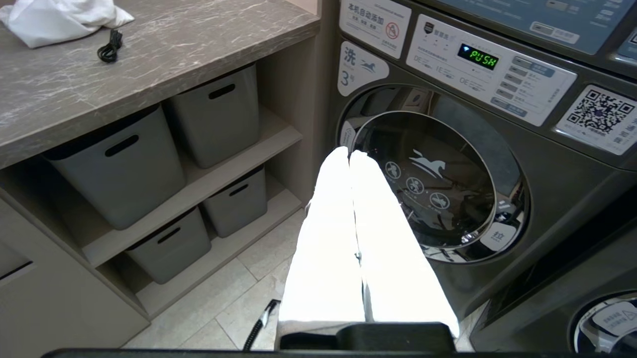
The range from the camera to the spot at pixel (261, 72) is 114 cm.
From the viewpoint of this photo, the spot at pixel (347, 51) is 79 cm away.
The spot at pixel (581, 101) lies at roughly 51 cm from the camera.
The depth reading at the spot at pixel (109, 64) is 64 cm.
